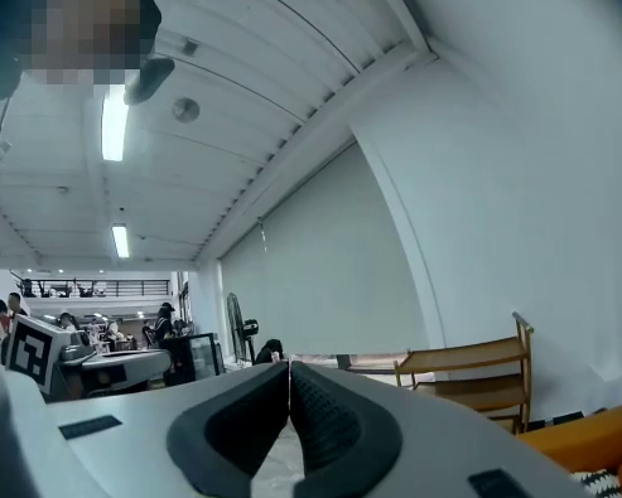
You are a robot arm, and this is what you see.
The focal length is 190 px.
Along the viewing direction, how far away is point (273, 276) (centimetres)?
224.0 cm.
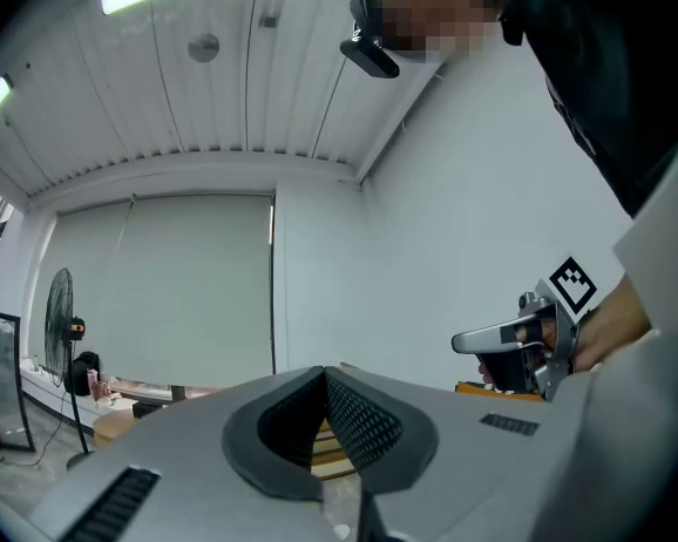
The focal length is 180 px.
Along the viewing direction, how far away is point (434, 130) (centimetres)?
111.3 cm.
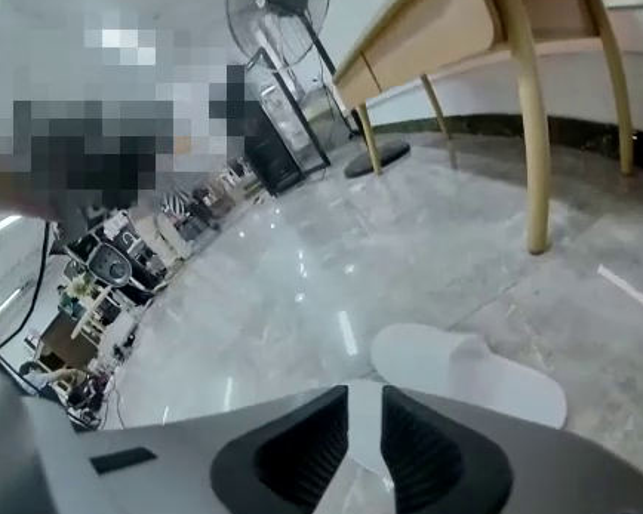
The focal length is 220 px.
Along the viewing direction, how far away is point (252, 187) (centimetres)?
322.9 cm.
